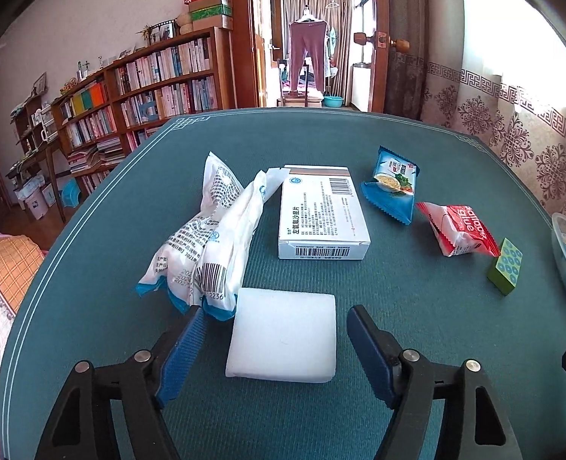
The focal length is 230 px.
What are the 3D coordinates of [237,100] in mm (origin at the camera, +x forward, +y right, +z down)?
(1294, -279, -825)

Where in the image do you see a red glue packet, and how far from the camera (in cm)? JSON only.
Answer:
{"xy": [459, 227], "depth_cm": 15.5}

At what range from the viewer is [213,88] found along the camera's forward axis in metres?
1.117

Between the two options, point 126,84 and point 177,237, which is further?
point 126,84

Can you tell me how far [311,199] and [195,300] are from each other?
117 mm

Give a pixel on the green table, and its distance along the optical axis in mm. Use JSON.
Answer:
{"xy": [409, 305], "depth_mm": 135}

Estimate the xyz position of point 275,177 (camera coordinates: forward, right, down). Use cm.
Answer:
(19.1, -0.6, -4.4)

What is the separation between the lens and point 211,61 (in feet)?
3.191

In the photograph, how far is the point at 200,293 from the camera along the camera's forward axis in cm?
10.9

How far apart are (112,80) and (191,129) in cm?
141.6

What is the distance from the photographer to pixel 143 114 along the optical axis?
1203 millimetres

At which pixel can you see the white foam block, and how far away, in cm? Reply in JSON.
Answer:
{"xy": [282, 333], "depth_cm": 10.1}

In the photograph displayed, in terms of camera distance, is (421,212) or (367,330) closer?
(367,330)

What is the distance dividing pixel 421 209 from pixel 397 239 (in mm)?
42

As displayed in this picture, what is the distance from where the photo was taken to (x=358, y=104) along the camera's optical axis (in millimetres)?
3352

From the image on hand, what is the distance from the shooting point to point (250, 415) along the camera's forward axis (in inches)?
3.58

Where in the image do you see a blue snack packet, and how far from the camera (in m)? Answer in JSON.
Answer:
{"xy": [392, 186], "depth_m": 0.195}

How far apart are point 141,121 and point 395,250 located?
1658 mm

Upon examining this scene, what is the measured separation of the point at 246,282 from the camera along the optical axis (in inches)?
6.00

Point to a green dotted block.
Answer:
[505, 266]

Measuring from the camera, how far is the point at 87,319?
0.412 feet

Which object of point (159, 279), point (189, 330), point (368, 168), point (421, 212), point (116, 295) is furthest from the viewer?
point (368, 168)
